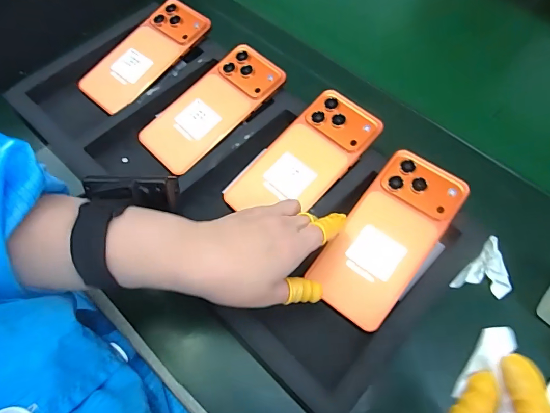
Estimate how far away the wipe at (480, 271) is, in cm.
33.5
